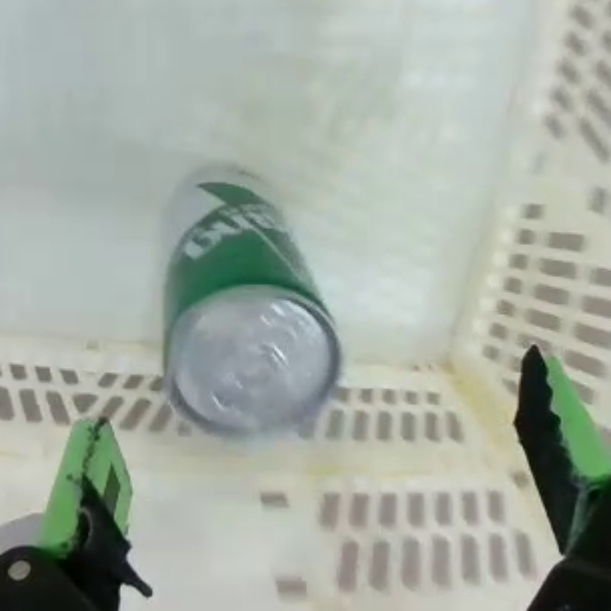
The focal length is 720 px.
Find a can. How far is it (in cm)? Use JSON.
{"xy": [249, 333], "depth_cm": 19.8}
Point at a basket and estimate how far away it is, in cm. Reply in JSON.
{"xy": [535, 7], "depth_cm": 30.4}
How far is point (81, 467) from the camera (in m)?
0.119
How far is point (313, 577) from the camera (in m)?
0.215
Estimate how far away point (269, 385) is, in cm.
20.4
